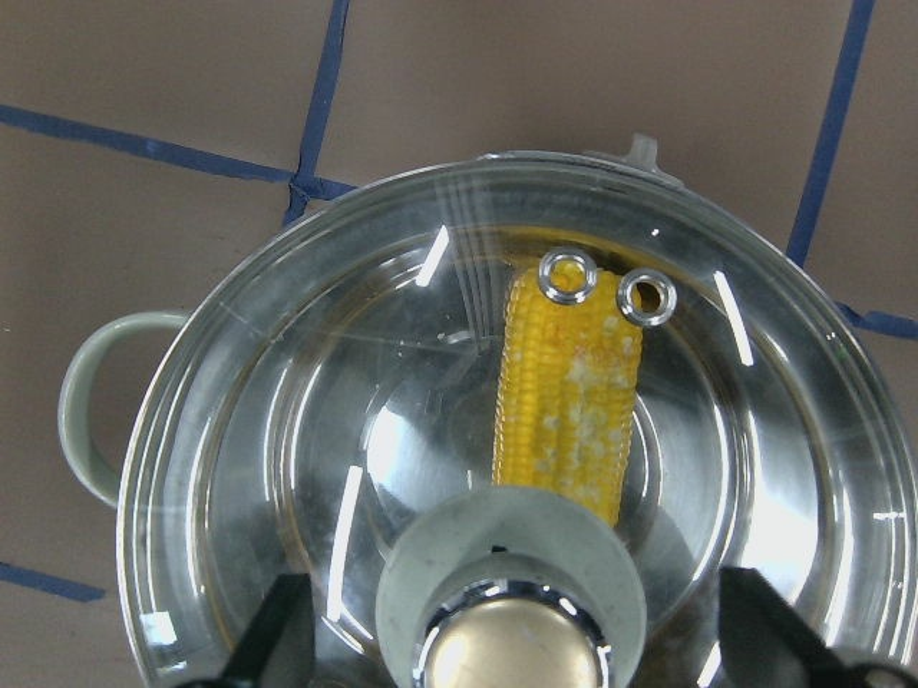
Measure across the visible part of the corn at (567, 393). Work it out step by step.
Real size ≈ 4.9 cm
Edge pixels: (500, 386), (634, 400)
Size in the image = √((634 − 500)² + (400 − 386)²) = 135 px
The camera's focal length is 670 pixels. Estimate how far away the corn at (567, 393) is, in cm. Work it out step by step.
Distance from the camera = focal length × real size / size in the image = 670 × 4.9 / 135 = 24.3 cm
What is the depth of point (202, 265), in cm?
33.5
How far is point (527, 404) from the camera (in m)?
0.239
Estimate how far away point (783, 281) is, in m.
0.196
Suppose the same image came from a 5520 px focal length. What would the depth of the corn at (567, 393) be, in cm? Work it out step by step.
Distance from the camera = focal length × real size / size in the image = 5520 × 4.9 / 135 = 200.4 cm
